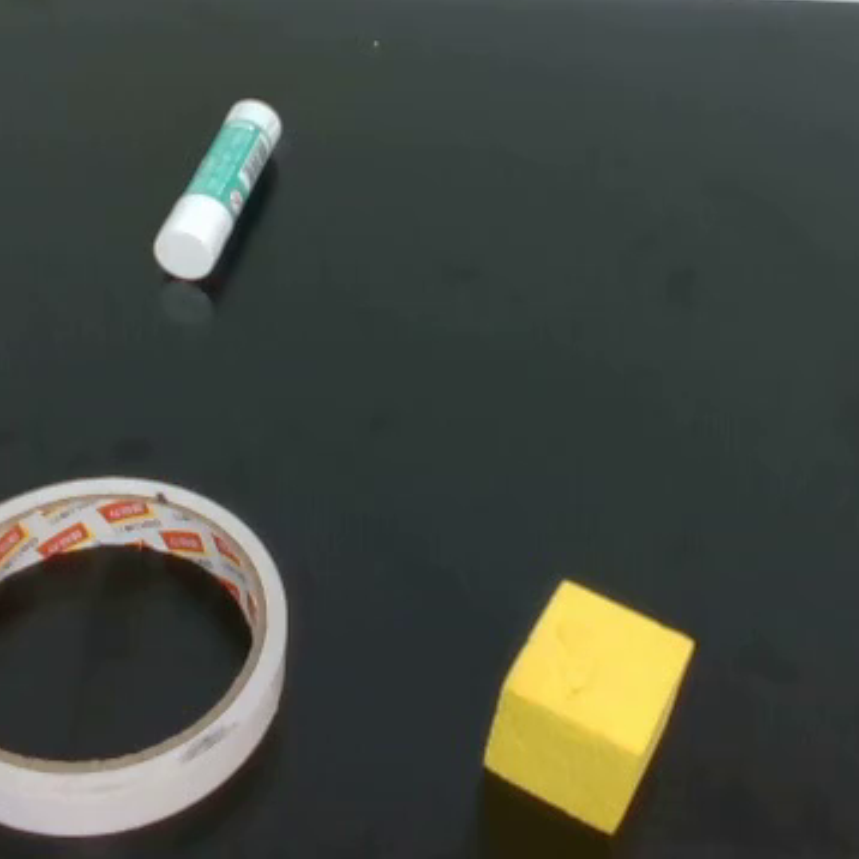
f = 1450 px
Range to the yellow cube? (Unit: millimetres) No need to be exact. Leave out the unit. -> 326
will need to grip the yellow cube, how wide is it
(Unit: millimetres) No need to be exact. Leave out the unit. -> 36
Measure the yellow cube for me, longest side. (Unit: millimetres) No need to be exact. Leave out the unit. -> 50
